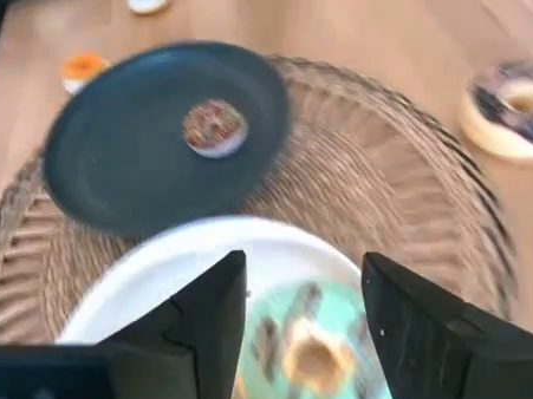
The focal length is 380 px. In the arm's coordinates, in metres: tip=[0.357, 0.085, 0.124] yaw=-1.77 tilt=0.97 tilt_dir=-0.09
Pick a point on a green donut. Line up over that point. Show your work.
Green donut: pixel (301, 337)
Spot straight below the gripper: (324, 357)
Offset right in the picture ≈ -0.010 m
Offset up in the picture ≈ 0.009 m
Picture right, in the arm's axes = (cos(yaw), sin(yaw)) = (cos(-1.77), sin(-1.77)) = (-0.198, -0.980)
Picture up, in the arm's axes = (-sin(yaw), cos(yaw)) = (0.980, -0.198)
Move = offset right * picture right + offset up * picture up = -0.010 * (-0.198, -0.980) + 0.009 * (0.980, -0.198) = (0.011, 0.008) m
New position = tip + move = (0.357, 0.085) + (0.011, 0.008) = (0.368, 0.093) m
Distance to move = sqrt(0.011^2 + 0.008^2) = 0.014 m
Lined up to begin with (within 0.02 m)? 0.014 < 0.02, so yes
